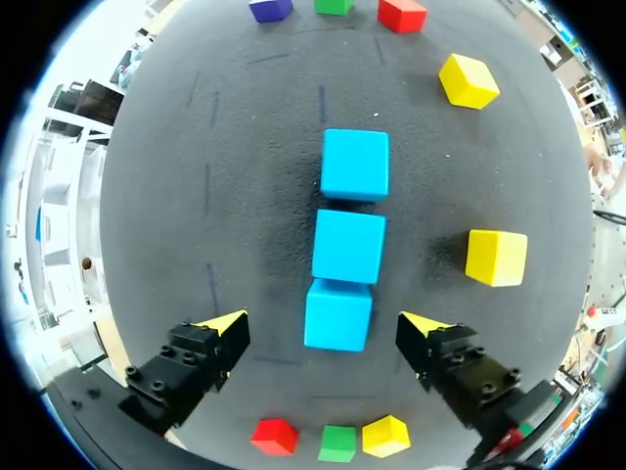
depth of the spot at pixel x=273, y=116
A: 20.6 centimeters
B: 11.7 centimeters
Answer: B
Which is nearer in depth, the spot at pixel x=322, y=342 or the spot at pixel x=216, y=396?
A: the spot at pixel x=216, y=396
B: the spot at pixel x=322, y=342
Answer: B
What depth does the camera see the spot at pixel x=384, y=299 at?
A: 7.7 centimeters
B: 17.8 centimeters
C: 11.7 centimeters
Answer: C
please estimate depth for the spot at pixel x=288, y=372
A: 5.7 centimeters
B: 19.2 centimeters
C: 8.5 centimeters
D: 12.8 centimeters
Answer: D
